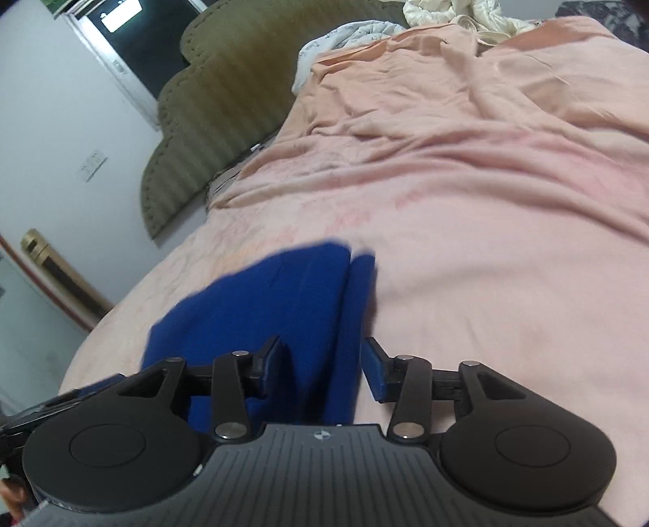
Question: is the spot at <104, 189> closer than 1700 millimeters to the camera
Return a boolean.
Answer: True

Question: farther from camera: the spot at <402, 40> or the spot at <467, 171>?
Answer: The spot at <402, 40>.

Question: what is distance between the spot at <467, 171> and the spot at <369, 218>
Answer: 92 millimeters.

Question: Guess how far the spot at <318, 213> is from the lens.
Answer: 322 millimeters.

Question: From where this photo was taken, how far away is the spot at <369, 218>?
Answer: 254 millimeters.

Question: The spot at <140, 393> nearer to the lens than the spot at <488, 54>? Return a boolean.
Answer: True

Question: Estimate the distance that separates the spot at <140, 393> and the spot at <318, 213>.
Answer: 274 millimeters.

